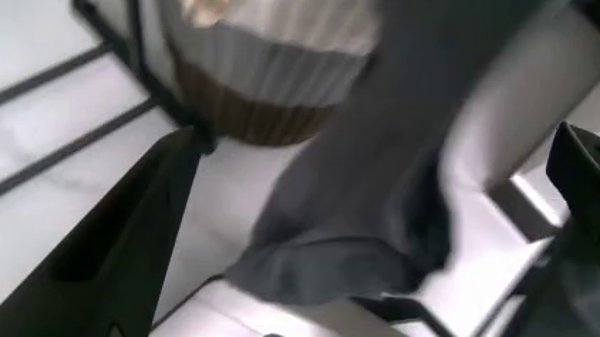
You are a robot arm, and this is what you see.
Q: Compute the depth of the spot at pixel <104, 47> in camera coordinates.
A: Roughly 89.6 centimetres from the viewpoint.
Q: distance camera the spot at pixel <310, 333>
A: Depth: 53.3 centimetres.
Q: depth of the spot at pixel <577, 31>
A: Estimated at 126.3 centimetres.
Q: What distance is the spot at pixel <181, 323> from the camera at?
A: It's roughly 51.4 centimetres from the lens.
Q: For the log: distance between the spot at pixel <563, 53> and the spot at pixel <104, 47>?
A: approx 116.5 centimetres
